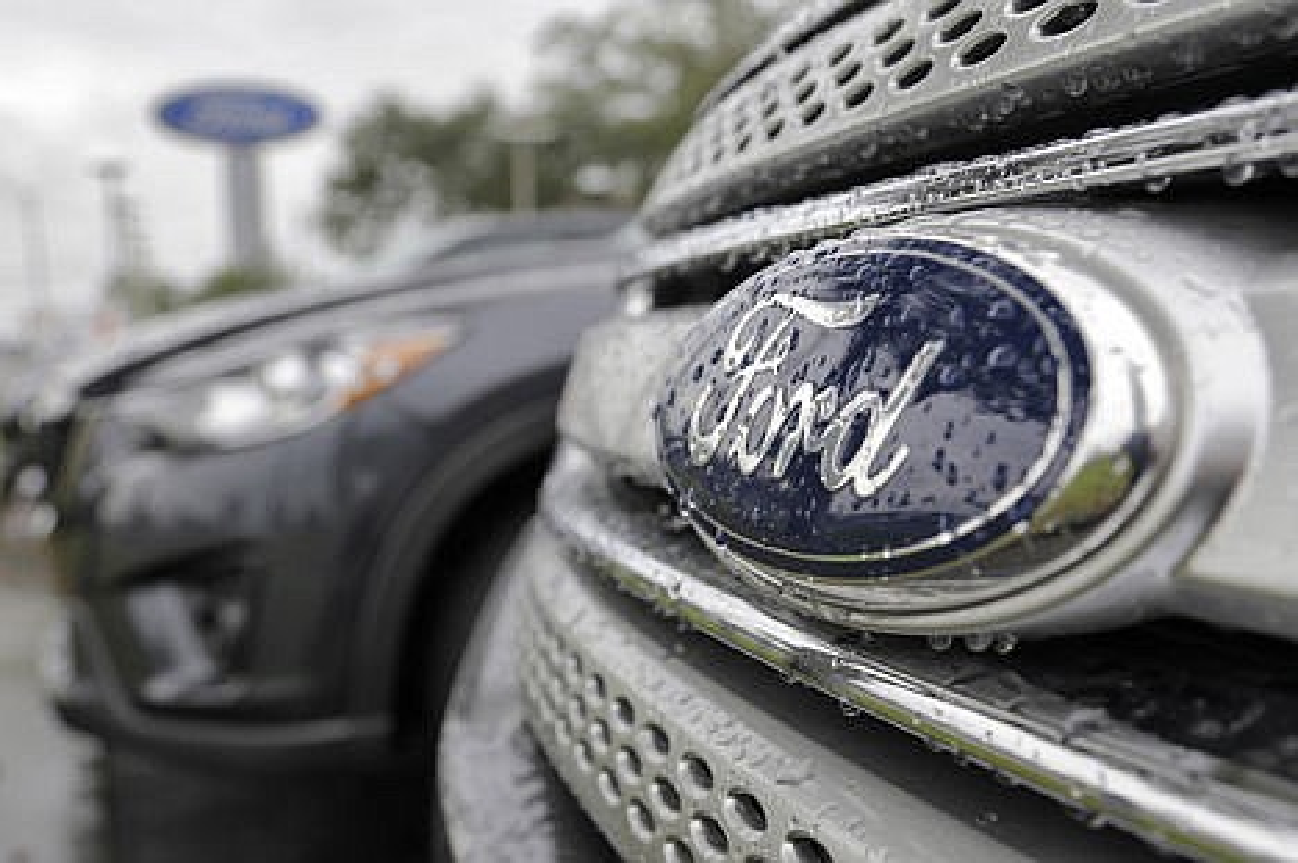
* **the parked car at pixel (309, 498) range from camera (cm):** 376
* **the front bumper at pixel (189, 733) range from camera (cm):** 372
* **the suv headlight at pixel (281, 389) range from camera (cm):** 384
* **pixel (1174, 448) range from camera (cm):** 189
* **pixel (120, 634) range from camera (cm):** 381
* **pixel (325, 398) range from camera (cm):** 383
